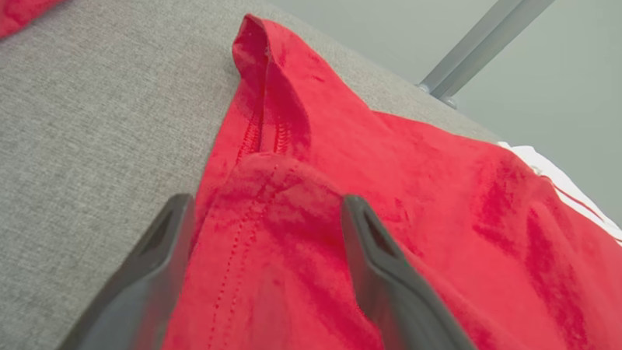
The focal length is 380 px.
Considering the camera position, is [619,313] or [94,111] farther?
[619,313]

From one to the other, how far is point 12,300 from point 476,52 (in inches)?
27.74

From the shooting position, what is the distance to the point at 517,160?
252mm

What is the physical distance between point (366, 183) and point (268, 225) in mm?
56

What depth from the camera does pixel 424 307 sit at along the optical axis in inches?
3.11

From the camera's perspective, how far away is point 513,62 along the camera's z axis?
0.67 m

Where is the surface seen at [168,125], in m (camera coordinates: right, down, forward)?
(-0.059, -0.021, 0.153)

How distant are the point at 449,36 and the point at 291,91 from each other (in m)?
0.55

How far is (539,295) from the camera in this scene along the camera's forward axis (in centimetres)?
21.0

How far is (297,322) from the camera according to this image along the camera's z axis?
0.422 feet

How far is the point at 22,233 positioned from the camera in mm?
101

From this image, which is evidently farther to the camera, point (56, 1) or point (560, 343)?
point (560, 343)

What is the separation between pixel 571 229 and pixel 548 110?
56.0 cm

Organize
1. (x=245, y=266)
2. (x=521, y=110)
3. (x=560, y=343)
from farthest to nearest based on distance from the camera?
(x=521, y=110), (x=560, y=343), (x=245, y=266)

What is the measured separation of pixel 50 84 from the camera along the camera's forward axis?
0.14 m

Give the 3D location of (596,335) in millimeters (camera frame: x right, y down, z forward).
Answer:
(139, 79, 199)

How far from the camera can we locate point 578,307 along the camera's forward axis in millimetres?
207

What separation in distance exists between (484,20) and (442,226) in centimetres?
53.7

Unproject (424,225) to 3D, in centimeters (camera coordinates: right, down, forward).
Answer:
(5.5, 2.5, 19.5)

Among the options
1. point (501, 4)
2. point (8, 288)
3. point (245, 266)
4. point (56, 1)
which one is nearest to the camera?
point (8, 288)

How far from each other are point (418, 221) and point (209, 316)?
0.12 metres

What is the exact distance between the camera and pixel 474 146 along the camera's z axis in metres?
0.26

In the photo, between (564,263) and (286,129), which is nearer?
(286,129)
